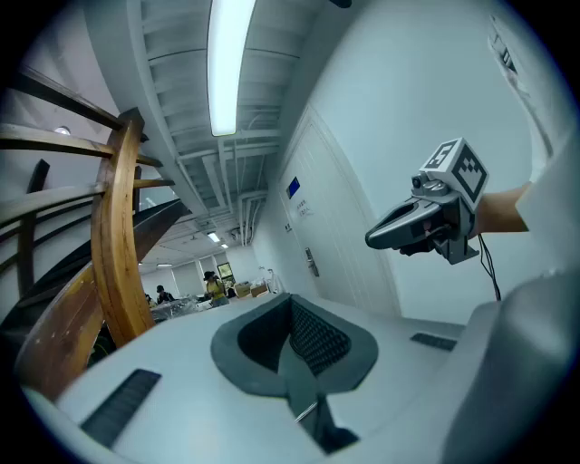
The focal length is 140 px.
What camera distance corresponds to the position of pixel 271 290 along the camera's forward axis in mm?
4023

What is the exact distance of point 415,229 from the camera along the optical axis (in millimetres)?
128

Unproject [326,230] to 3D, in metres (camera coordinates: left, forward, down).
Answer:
(-0.312, 1.147, 0.015)

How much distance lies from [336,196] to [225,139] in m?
1.10

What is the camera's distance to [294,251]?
198.5 cm

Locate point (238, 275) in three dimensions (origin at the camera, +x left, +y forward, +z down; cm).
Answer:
(199.7, 499.1, 179.9)

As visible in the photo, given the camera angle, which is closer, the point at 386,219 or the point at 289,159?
the point at 386,219

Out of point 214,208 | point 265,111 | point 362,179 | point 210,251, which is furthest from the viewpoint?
point 210,251

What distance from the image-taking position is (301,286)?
6.995 ft

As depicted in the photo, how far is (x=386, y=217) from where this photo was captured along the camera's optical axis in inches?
7.41

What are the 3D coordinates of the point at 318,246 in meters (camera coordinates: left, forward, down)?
(-0.281, 1.333, 0.170)

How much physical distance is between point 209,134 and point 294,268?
2157 millimetres

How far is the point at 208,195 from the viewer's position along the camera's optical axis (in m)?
2.31

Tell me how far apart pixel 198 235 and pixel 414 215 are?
167.34 inches

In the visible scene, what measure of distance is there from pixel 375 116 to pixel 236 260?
219.61 inches

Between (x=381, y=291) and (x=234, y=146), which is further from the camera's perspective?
(x=234, y=146)

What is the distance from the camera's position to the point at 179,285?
451.2cm

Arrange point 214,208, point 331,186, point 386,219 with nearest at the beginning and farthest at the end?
1. point 386,219
2. point 331,186
3. point 214,208

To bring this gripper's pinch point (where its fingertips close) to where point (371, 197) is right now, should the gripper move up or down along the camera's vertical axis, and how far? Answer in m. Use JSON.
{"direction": "up", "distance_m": 0.235}

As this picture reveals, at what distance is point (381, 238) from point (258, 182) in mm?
2287

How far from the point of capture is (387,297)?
73.6 cm

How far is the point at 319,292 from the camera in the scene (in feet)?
5.23

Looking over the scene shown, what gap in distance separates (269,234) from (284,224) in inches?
41.59

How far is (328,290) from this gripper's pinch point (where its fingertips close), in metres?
1.48

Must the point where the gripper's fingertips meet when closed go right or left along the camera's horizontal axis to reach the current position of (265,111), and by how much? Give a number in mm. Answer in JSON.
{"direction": "left", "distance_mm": 255}

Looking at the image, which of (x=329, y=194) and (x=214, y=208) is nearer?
(x=329, y=194)

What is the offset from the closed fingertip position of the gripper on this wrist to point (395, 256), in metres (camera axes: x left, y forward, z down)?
(-0.579, 0.535, 0.098)
